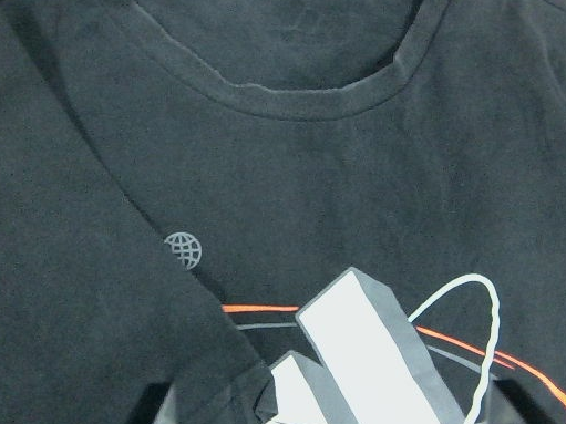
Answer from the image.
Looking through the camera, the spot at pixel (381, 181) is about 28 centimetres away.
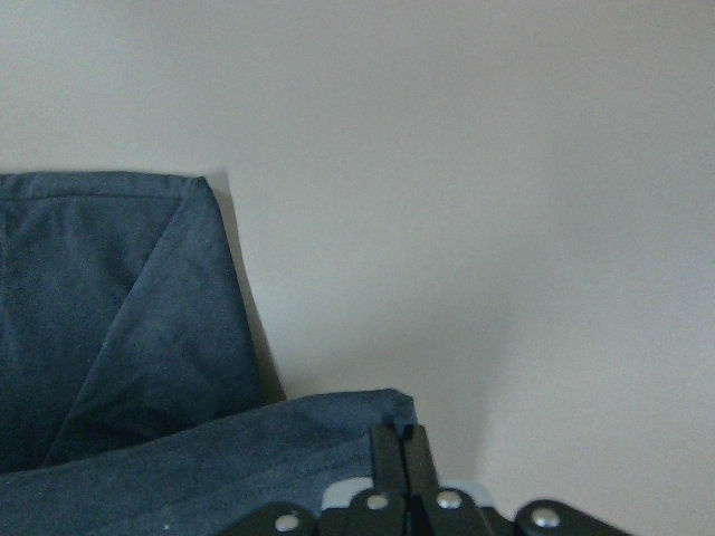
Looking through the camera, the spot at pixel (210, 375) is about 29 centimetres away.
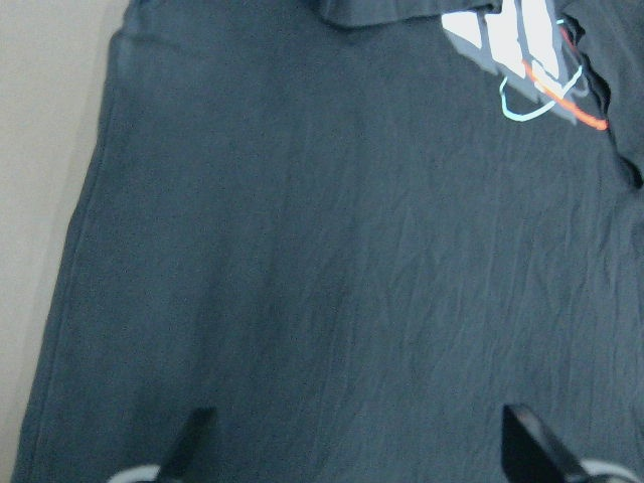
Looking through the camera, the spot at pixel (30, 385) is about 20 centimetres away.
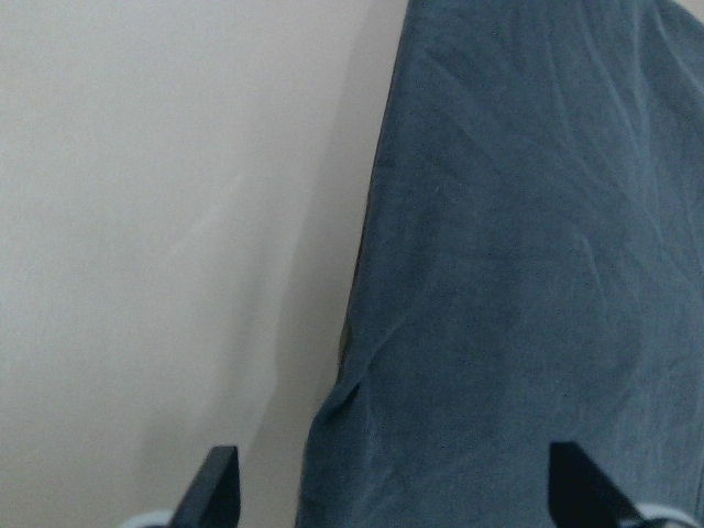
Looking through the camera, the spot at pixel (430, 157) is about 27 centimetres away.
